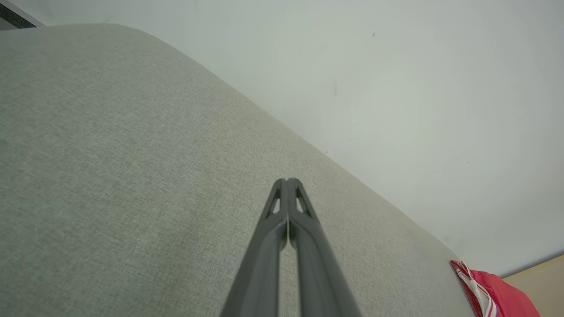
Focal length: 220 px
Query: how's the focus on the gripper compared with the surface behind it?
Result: The near parts of the gripper are blurry, while the speckled surface behind looks fairly sharp.
Query: Could you check if the spot at pixel (398,161) is closer to the camera than 1.4 metres?
Result: yep
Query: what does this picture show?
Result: A grey gripper over a mostly empty speckled grey surface next to a white wall, with a red fabric-like item with white trim at the lower right edge.
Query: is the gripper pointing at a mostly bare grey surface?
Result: Yes, mostly bare grey.
